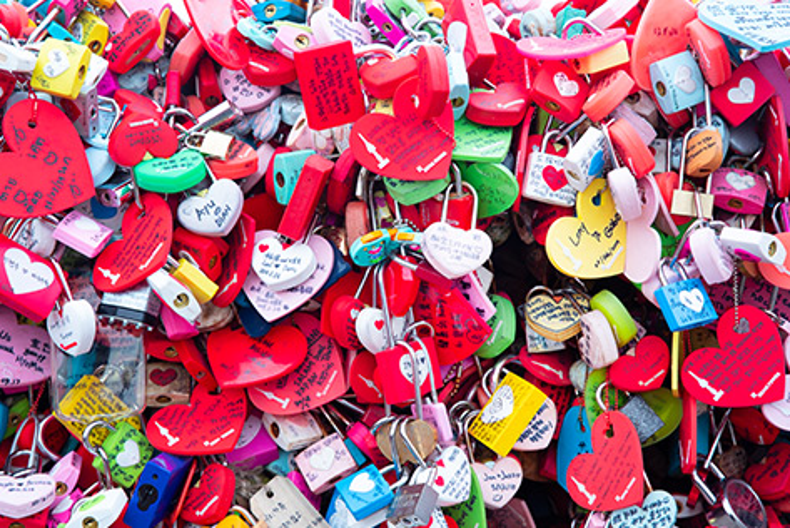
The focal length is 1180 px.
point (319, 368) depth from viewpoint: 36.4 inches
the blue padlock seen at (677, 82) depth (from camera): 35.9 inches
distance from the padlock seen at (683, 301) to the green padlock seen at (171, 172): 15.7 inches
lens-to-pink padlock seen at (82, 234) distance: 34.6 inches
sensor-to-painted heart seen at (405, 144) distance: 35.2 inches
